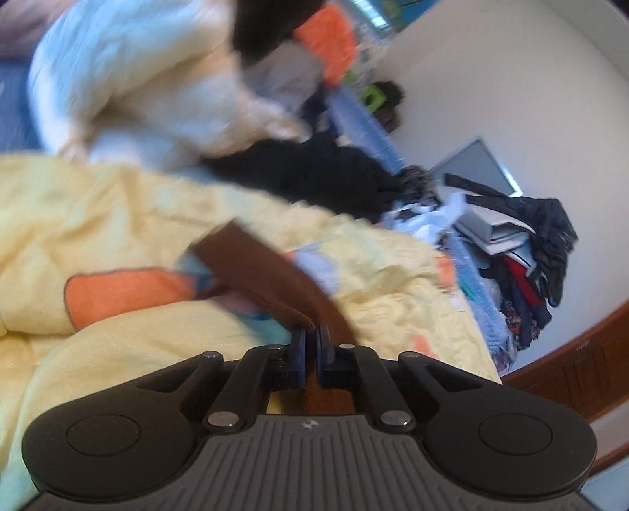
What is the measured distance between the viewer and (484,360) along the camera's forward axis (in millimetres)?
449

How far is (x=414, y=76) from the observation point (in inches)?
82.72

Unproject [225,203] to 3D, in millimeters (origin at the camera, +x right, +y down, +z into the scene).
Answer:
(-61, -41, 197)

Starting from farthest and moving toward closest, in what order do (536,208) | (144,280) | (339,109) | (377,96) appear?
(377,96) > (536,208) > (339,109) > (144,280)

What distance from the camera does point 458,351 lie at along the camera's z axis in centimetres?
35.8

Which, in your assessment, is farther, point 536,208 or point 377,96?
point 377,96

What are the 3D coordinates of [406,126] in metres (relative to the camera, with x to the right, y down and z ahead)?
(0.807, -1.158, 2.231)

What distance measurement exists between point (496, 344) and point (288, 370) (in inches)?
30.17

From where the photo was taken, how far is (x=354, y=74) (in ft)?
5.425

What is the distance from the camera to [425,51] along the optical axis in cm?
193.1

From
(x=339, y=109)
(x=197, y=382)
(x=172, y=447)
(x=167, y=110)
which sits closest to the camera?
(x=172, y=447)

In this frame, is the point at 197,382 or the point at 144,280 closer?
the point at 197,382

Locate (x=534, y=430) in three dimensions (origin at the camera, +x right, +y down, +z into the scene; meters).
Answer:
(0.051, 0.039, 0.045)

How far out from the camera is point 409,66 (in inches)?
80.82

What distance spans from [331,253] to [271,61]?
1.143 feet

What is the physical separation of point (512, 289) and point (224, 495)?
1.911 m

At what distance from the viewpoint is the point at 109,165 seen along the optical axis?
0.139 metres

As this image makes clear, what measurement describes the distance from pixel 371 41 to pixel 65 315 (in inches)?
85.09

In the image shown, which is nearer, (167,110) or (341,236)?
(167,110)

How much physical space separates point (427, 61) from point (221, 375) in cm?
282.7

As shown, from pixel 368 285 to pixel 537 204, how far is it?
1877mm

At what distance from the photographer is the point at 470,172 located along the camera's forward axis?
1.935 metres

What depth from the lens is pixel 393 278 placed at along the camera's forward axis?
27.5 cm
